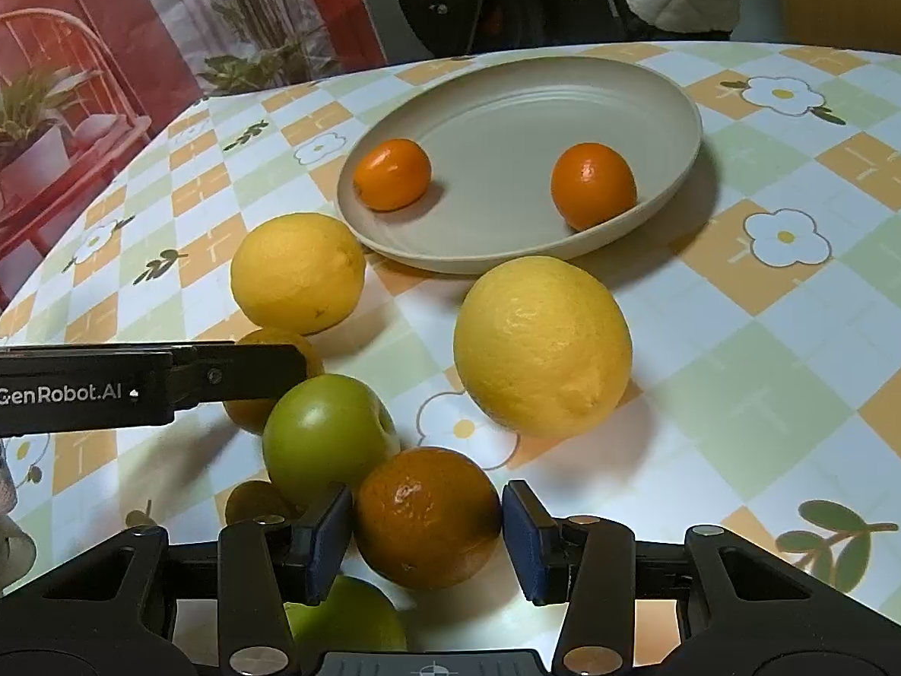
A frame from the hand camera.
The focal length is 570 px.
gripper opening for the yellowish fruit located at <539, 336>: 5.7 cm.
the beige plate located at <493, 127> → the green fruit located at <328, 433> length: 24.4 cm.
the beige plate camera depth: 32.2 cm.
distance from camera to the yellowish fruit located at <539, 336>: 15.8 cm.
